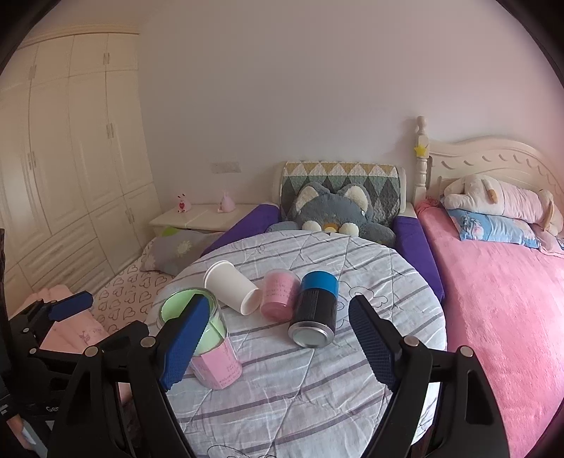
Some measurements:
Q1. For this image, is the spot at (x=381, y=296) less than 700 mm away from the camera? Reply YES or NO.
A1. YES

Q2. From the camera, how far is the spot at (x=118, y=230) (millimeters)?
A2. around 1574 mm

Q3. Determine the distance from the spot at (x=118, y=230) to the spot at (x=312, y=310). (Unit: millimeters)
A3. around 1982 mm

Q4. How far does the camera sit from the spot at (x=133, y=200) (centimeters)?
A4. around 169.3 cm

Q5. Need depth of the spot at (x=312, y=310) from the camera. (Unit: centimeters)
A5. around 28.0 cm

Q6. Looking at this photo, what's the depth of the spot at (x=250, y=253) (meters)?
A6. around 0.538 m

